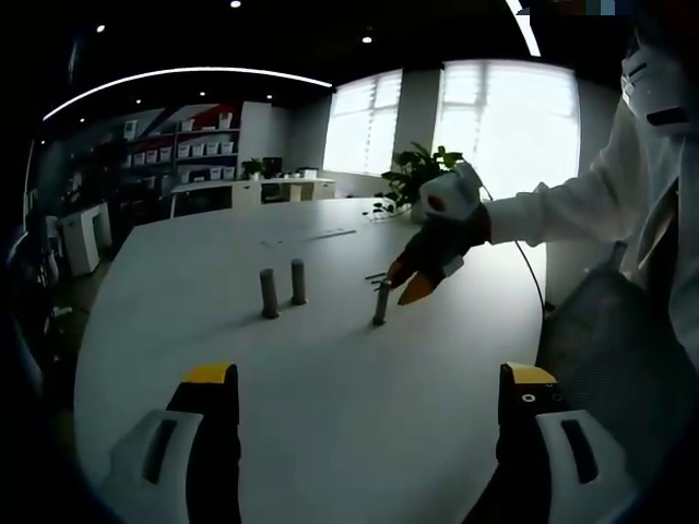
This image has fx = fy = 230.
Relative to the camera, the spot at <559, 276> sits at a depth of 170 centimetres.
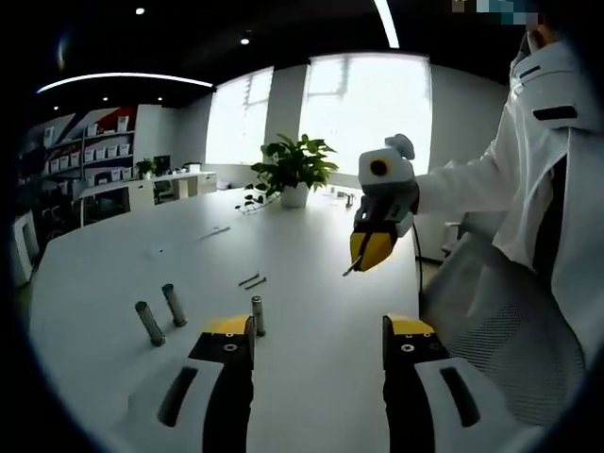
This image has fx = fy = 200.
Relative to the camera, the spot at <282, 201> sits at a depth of 96 centimetres.
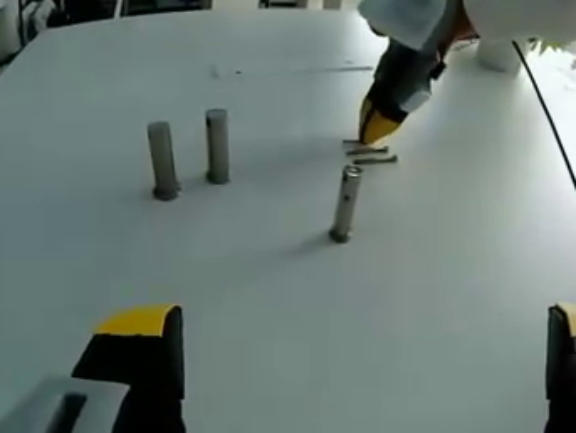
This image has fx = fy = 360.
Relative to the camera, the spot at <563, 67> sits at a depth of 95 centimetres.
